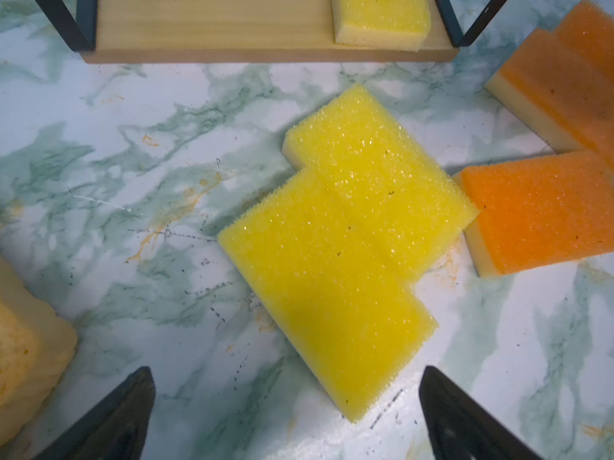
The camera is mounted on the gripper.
**Question:** Someone behind the camera is looking at the bright yellow rectangular sponge seen at 382,24. Which way should they turn their head to see the orange sponge seen at 555,214, right or left?
**Answer:** right

**Question:** Suppose a coordinate system puts the placed yellow sponge seen at 347,314 at a lower x than the orange sponge seen at 555,214. Toward which image side, right or left, does x increase?
**Answer:** right

